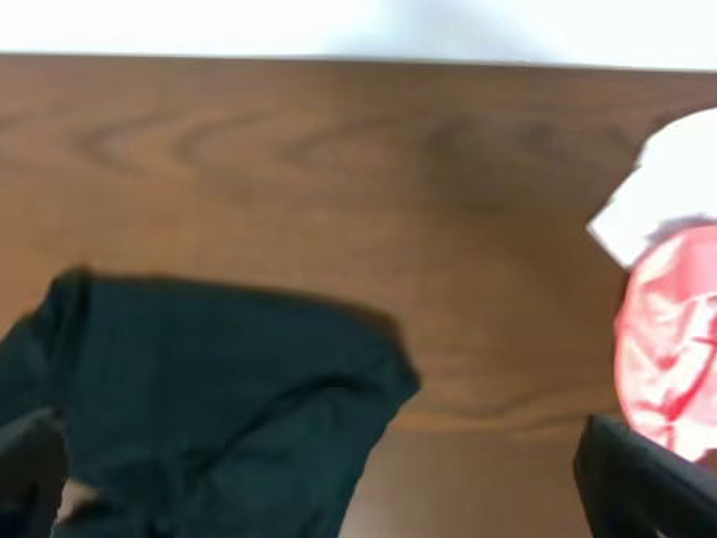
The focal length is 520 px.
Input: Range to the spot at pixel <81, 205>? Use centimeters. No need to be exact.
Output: 46cm
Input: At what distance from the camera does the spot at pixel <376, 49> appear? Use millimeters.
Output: 496mm
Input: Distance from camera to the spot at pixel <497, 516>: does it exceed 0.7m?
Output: no
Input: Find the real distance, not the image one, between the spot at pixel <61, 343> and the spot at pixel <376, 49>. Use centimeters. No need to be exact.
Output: 39cm
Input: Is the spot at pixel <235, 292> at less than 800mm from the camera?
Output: yes
